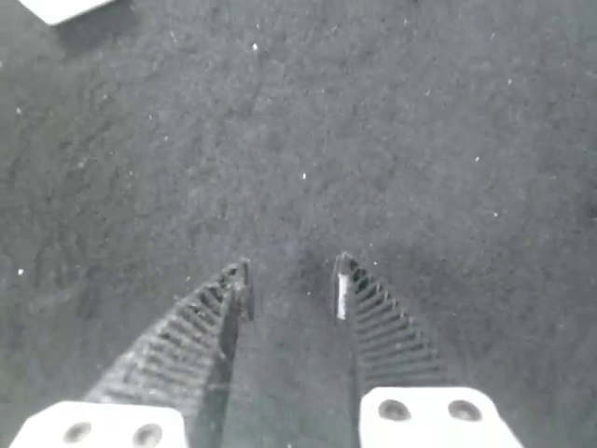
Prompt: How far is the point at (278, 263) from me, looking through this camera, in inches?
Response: Depth: 5.7 in.

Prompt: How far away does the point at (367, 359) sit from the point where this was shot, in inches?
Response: It's 3.5 in away.

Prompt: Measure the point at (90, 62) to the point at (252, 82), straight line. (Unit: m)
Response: 0.057 m

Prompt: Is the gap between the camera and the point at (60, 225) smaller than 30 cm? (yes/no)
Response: yes

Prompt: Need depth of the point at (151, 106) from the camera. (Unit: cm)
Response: The camera is 14.6 cm from the point at (151, 106).

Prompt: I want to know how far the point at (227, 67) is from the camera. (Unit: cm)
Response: 14.5 cm.

